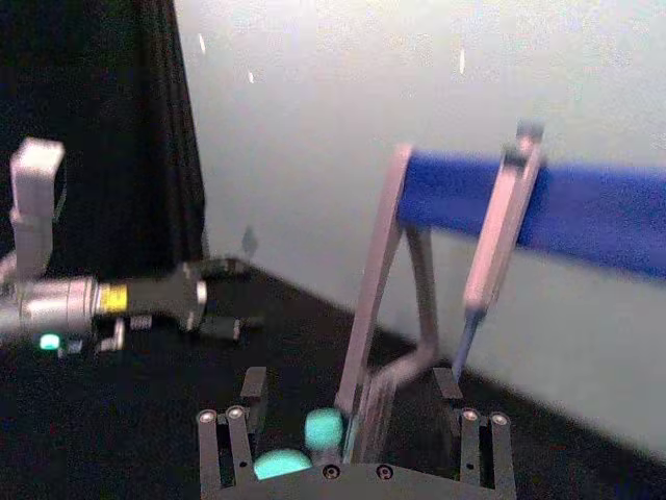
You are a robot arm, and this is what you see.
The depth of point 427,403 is 45 cm.
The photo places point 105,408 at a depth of 44 cm.
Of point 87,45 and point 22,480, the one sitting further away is point 87,45.
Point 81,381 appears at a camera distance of 48 cm.
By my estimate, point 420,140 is 51 cm from the camera.
